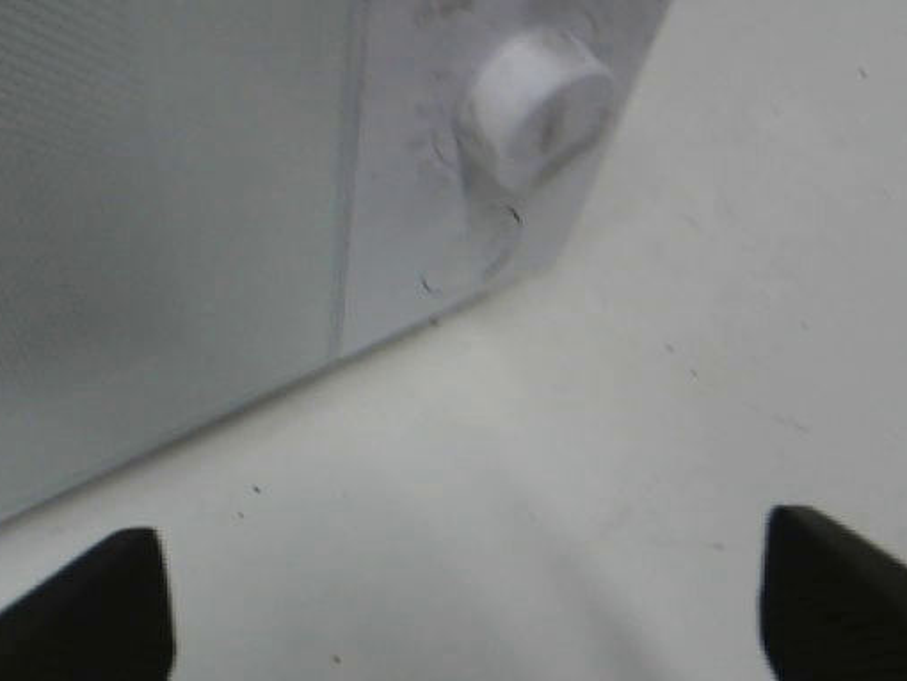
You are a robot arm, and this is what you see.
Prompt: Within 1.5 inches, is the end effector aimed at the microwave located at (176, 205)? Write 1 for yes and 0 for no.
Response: 0

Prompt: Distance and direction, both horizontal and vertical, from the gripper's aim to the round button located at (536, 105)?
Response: right by 0.7 inches and up by 2.4 inches

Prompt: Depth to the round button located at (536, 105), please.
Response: 8.3 inches

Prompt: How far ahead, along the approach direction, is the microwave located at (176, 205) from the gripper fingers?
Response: 3.4 inches

